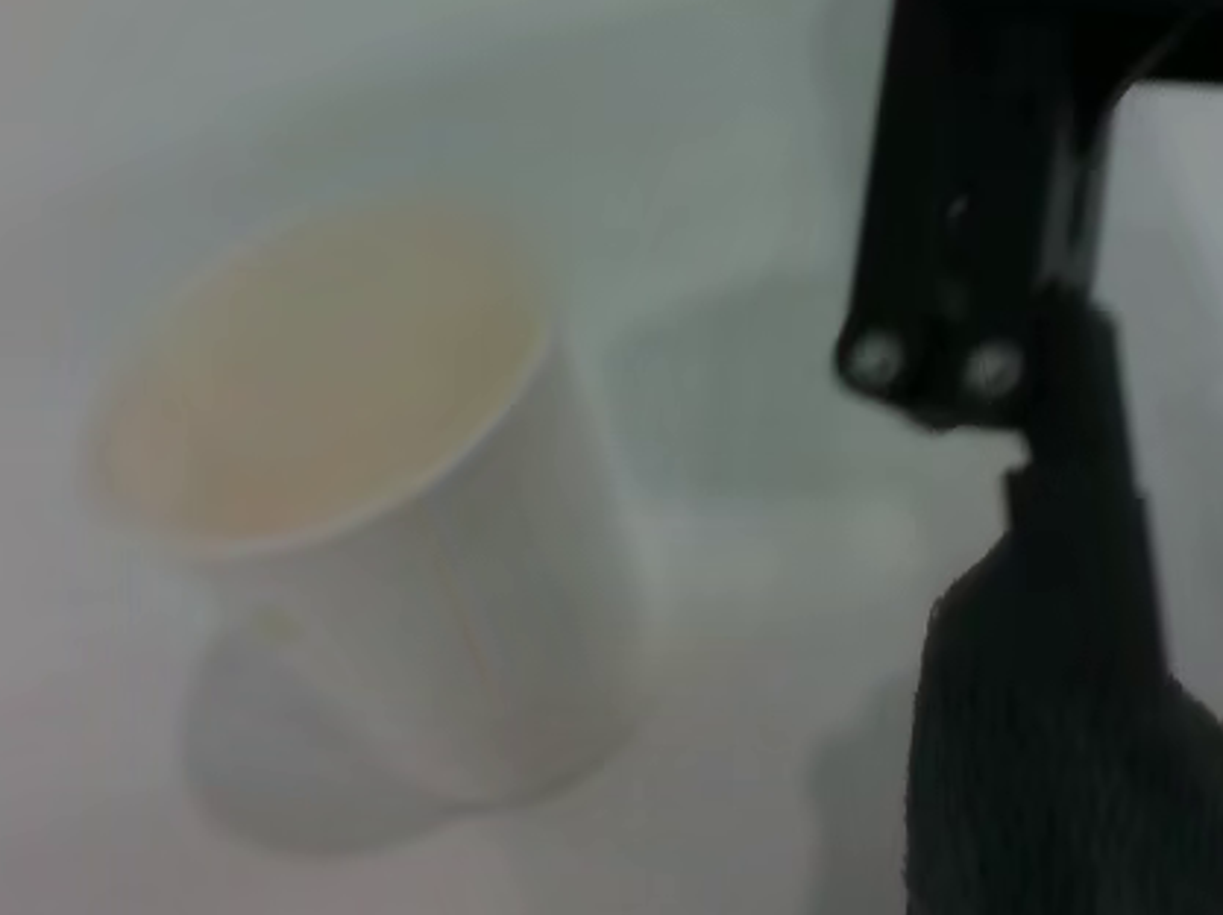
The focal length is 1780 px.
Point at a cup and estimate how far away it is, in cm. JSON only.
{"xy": [347, 432], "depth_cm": 28.4}
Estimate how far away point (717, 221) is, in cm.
37.6
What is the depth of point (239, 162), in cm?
45.3
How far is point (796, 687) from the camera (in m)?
0.287
